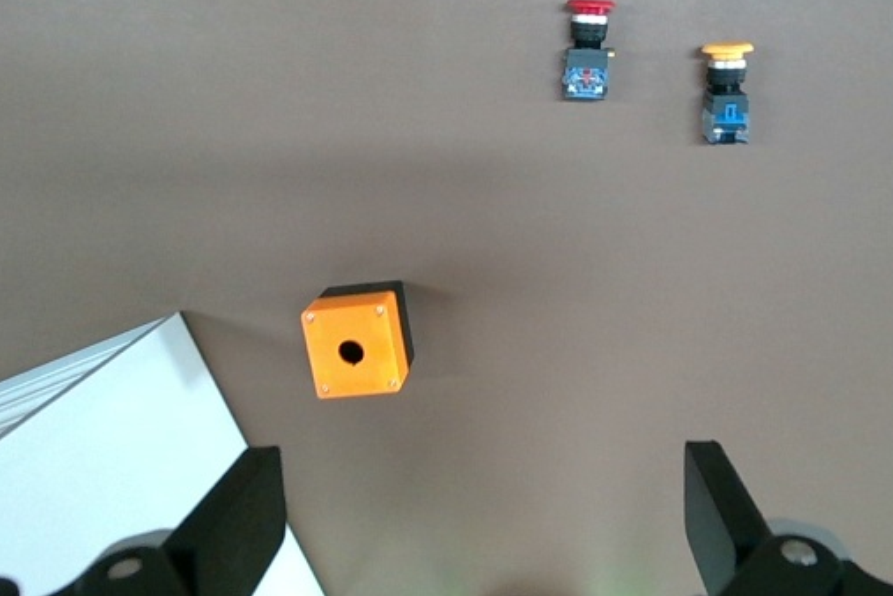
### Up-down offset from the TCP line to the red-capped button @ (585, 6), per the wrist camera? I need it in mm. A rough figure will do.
up: 171 millimeters

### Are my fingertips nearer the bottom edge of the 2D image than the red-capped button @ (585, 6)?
yes

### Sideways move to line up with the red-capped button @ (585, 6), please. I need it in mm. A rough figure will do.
right: 58 millimeters

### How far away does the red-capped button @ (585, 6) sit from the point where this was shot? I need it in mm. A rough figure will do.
525 millimeters

